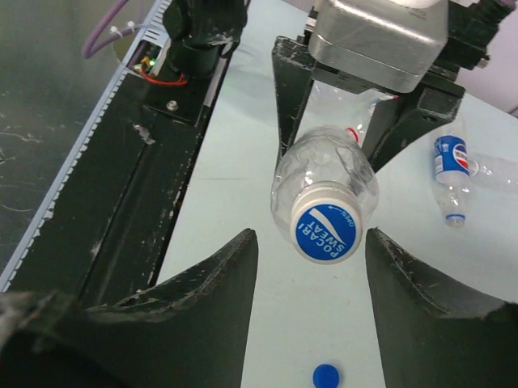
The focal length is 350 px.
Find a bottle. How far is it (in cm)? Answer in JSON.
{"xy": [451, 185], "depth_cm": 60.9}
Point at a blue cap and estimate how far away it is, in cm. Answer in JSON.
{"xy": [324, 372], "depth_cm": 41.4}
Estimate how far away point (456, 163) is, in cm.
61.4
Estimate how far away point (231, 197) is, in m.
0.46
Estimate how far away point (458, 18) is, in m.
0.12
